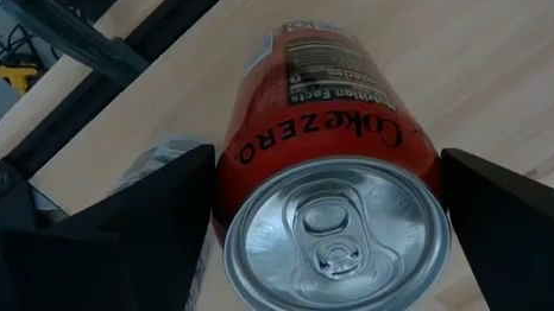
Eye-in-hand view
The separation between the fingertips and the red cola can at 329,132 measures 0.9 inches.
